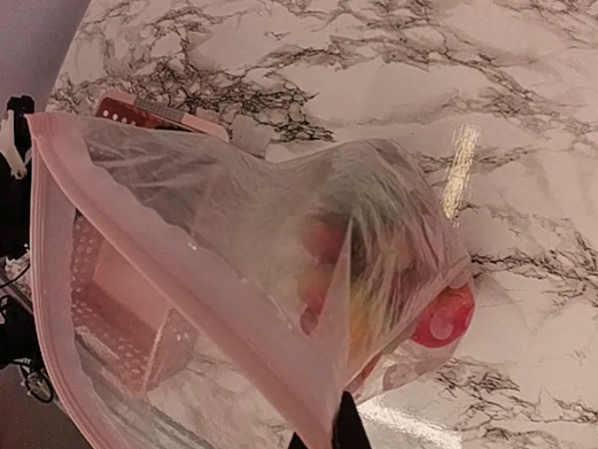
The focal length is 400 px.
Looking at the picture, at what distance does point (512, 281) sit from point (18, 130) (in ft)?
1.585

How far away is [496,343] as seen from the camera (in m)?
0.325

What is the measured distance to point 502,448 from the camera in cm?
31.1

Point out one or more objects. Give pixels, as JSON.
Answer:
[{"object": "zip-top bag", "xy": [246, 227]}, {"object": "zipper", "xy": [188, 285]}]

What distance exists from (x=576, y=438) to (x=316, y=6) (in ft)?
1.797

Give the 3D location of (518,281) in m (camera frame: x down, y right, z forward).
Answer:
(0.054, 0.200, 0.322)

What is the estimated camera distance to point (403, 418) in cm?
35.0

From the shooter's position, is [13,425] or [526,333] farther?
[13,425]

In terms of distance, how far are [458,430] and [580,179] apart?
0.876 feet

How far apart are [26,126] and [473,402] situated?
50.2 centimetres

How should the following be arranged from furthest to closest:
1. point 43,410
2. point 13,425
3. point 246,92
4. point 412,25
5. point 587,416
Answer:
point 13,425
point 43,410
point 246,92
point 412,25
point 587,416

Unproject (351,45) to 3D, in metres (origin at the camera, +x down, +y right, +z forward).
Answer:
(-0.193, 0.056, 0.396)

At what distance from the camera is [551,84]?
317 mm

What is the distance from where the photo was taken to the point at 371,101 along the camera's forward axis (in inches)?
15.13

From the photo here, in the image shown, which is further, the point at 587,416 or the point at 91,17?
the point at 91,17

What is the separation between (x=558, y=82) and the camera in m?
0.315

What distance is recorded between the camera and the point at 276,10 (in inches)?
17.09

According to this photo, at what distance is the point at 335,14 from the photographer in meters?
0.405
